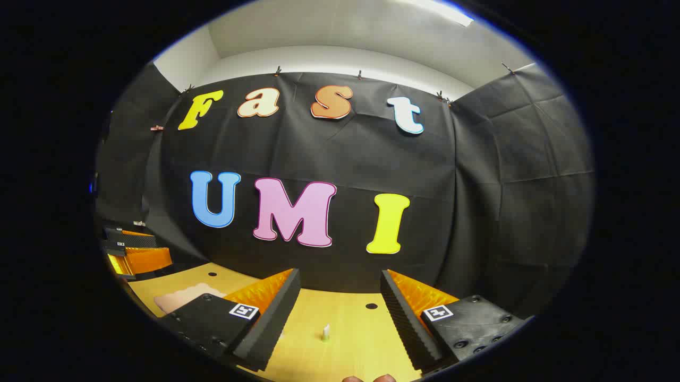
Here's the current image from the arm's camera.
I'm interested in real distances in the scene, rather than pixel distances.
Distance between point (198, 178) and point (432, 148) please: ~1263mm
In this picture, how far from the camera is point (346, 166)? ~729mm
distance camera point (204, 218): ~676mm
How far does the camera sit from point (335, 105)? ~764mm
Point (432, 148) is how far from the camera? ~767mm
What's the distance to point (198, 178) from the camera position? ~680mm
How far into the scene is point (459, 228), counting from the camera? ~684mm
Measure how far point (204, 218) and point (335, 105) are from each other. ~966mm
